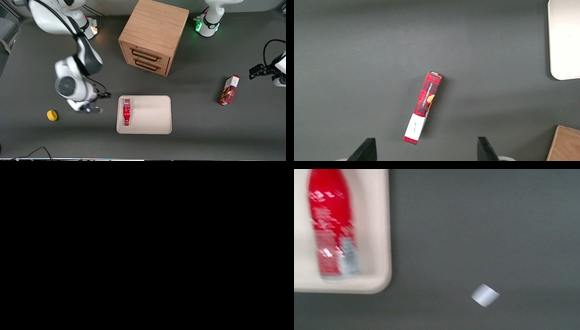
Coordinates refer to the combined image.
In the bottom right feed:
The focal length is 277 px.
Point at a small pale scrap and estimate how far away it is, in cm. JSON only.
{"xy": [485, 294], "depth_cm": 40.5}
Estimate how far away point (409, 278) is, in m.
0.40
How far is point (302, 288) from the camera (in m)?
0.40
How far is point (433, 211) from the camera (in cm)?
37.8
